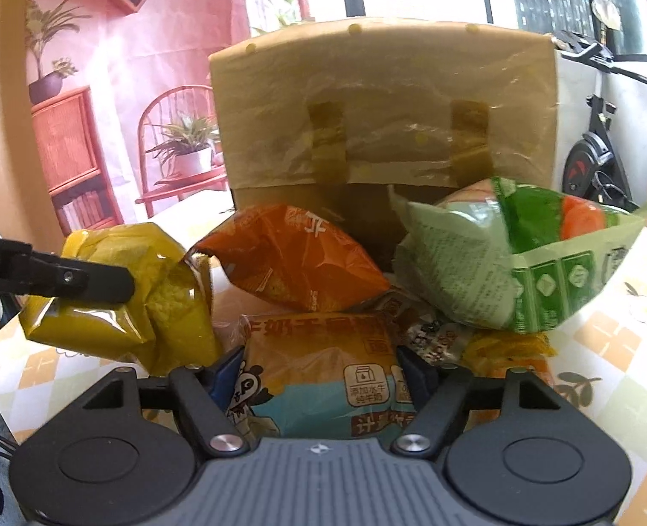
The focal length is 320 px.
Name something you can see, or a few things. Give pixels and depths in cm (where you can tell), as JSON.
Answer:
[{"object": "orange-and-blue snack pack", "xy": [322, 357]}, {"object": "orange bag", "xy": [296, 259]}, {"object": "green bag", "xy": [514, 263], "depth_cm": 13.9}, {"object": "exercise bike", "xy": [595, 152]}, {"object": "tall cardboard box", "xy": [386, 109], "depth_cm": 21.1}]

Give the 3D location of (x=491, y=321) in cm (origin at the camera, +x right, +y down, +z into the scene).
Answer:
(8.7, 3.0, 14.7)

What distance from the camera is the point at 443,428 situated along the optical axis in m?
0.061

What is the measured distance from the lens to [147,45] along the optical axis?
2.460 ft

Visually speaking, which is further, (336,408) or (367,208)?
(367,208)

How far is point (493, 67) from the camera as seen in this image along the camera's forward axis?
0.548 ft

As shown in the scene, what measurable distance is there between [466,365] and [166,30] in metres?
1.214

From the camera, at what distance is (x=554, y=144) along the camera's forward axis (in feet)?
0.587

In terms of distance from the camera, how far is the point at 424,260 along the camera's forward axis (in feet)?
0.502

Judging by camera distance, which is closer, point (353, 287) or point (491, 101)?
point (353, 287)

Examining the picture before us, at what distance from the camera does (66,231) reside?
0.763 m

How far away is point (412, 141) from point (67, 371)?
0.343m

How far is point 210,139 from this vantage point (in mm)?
1053

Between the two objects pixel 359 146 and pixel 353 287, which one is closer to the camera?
pixel 353 287

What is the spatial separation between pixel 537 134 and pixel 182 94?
1.090 metres

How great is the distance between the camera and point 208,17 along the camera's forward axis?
2.788 ft

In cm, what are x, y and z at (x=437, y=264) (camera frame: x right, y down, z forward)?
(5.4, 0.1, 14.4)

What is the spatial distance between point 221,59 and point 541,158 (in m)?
0.271
